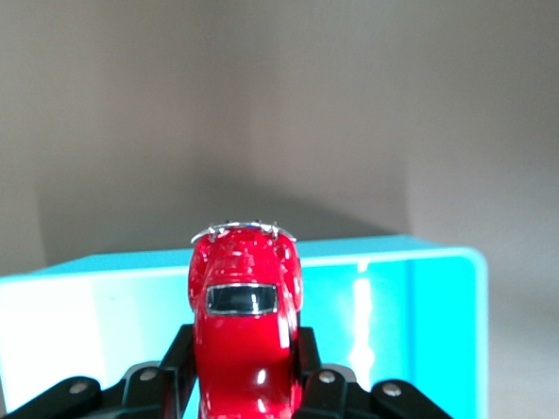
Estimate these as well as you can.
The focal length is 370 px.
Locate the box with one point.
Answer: 412,317
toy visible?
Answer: Yep.
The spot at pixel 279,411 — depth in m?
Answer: Around 0.128m.
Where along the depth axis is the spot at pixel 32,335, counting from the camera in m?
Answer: Around 0.264m.
